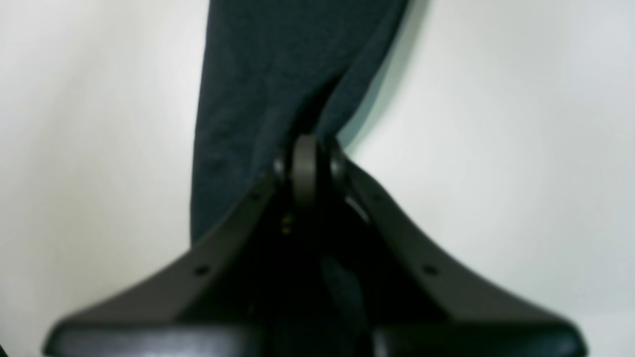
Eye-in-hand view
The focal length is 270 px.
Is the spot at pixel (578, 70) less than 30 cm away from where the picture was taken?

yep

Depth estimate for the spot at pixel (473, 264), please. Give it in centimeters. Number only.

10.2

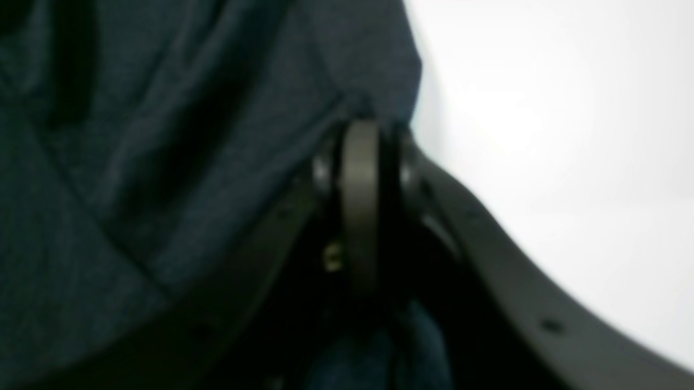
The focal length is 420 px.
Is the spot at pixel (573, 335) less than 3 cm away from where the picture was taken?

nope

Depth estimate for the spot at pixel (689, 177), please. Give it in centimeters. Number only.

11.0

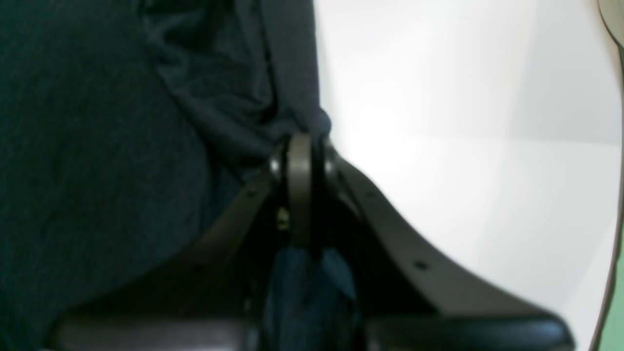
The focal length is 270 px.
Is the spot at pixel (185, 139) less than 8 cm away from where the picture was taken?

nope

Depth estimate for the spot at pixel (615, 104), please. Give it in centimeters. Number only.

23.7

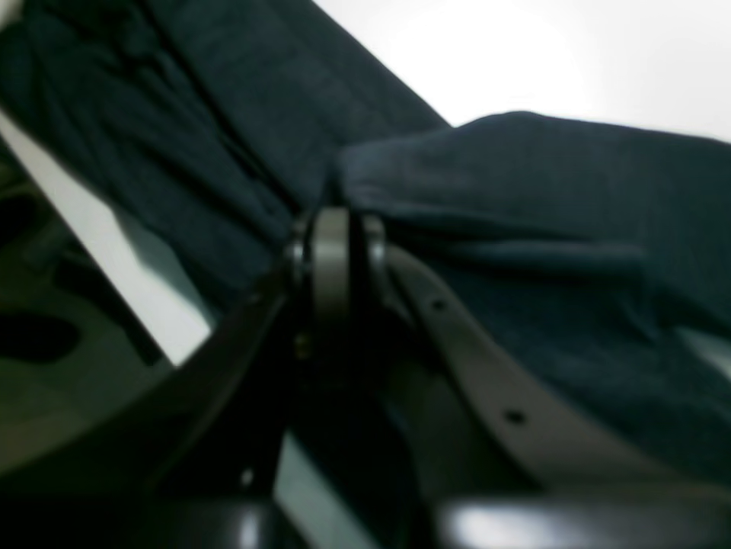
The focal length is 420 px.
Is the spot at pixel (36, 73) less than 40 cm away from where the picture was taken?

yep

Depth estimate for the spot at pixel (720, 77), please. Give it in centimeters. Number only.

21.5

